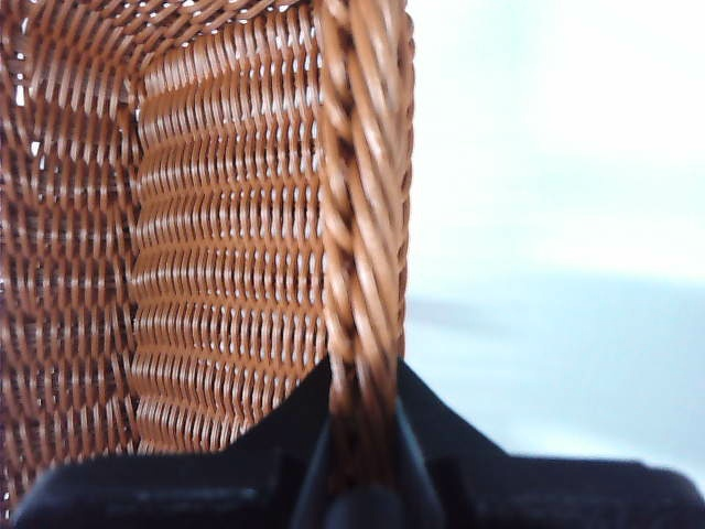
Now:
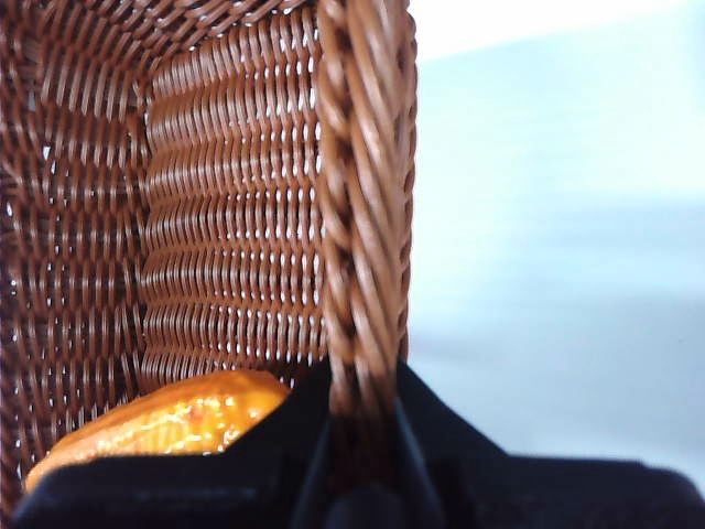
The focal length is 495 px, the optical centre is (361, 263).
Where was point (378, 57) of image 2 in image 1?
moved
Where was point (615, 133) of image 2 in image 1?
[632, 54]
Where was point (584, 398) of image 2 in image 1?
[566, 358]
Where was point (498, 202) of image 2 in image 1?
[489, 130]
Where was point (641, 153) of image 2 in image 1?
[661, 79]
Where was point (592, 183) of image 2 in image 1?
[600, 112]
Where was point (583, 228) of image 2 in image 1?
[584, 165]
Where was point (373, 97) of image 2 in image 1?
moved
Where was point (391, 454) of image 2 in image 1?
on the gripper
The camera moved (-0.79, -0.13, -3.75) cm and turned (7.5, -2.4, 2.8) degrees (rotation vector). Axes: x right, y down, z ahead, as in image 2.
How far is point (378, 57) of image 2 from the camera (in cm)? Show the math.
Same point in image 1: it moved, so can't triangulate
Depth ≈ 9.6 cm
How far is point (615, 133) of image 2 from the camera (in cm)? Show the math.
Same point in image 1: (632, 54)
Lens distortion: small
With the camera's turn undone = (632, 54) rotated by (-7.5, 2.4, -2.8) degrees = (637, 110)
Parallax in y = 110 - 133 = -23 px
Pixels from centre = 110 - 263 = -153 px
Depth = (focal length × move down - pixels from centre × move ahead) / parallax = (495 × (-0.13) - (-153) × (-3.75)) / (-23) = (-64.35 - 573.75) / (-23) = -638.1 / (-23) = 27.7 cm
